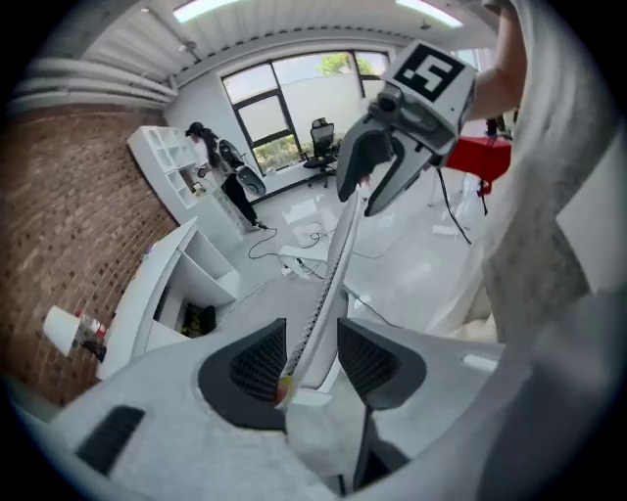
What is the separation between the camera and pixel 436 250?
3.324ft

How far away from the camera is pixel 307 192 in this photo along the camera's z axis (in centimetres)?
250.4

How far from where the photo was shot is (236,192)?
173.4cm

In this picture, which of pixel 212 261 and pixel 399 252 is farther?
pixel 212 261

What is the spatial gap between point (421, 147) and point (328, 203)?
1984mm

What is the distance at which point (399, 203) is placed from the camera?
62.91 inches

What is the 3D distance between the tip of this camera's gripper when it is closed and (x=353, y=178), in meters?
0.154

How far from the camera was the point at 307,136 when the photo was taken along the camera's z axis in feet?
8.534

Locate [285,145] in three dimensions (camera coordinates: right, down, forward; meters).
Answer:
(-0.563, -2.046, 2.618)

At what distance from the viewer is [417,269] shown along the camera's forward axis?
3.176 feet

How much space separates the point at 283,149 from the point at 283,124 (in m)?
0.487

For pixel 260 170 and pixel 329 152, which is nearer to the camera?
pixel 329 152

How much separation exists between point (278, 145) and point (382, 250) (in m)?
2.796

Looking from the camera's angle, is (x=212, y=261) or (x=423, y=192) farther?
(x=423, y=192)

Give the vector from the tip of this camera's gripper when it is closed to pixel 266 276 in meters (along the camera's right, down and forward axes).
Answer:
(-0.447, 0.229, 1.235)

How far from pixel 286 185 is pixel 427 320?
289.7cm

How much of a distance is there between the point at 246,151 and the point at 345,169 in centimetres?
312.4

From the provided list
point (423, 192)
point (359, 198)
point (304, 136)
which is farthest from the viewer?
point (304, 136)

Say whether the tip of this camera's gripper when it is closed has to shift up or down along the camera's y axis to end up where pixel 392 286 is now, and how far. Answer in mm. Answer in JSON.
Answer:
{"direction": "down", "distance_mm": 226}

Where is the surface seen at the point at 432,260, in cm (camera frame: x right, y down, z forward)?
(92.6, 11.1, 97.1)

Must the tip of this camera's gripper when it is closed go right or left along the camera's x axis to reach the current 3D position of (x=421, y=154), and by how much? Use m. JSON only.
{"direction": "right", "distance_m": 0.099}

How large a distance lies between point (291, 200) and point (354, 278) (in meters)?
1.838

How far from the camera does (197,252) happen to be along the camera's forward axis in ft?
3.780

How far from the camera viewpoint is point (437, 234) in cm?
111.7

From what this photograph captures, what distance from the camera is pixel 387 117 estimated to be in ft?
0.385

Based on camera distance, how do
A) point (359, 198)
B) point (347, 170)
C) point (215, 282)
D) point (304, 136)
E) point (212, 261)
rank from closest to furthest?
point (347, 170) → point (359, 198) → point (215, 282) → point (212, 261) → point (304, 136)

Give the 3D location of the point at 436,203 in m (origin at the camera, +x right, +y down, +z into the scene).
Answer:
(1.446, -0.514, 1.414)
